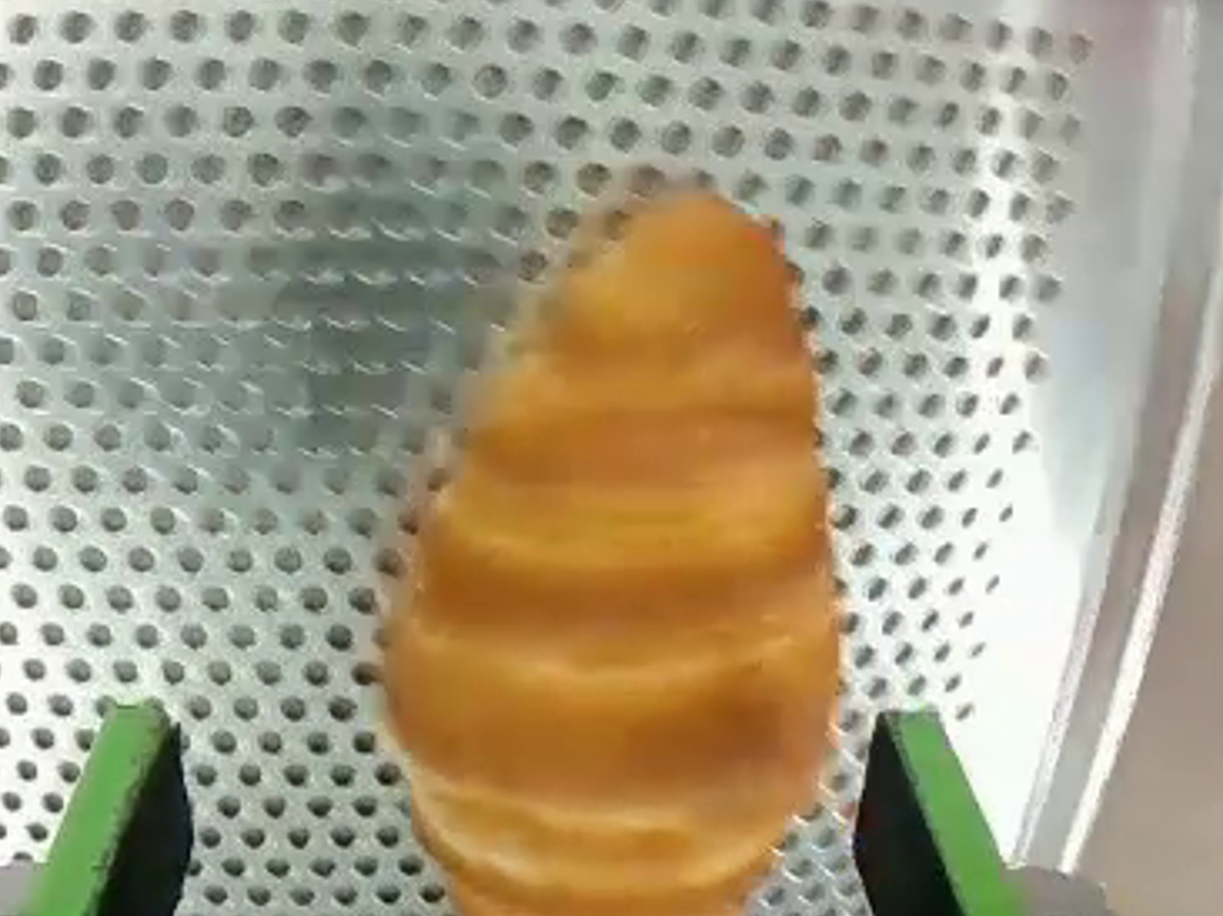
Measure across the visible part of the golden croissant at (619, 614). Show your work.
True size ≈ 6.4 cm
Edge pixels: (388, 635), (834, 595)
Size in the image = sqrt((834 - 388)^2 + (635 - 595)^2) = 448 px
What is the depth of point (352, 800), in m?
0.206
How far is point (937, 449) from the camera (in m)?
0.202
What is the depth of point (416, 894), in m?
0.214
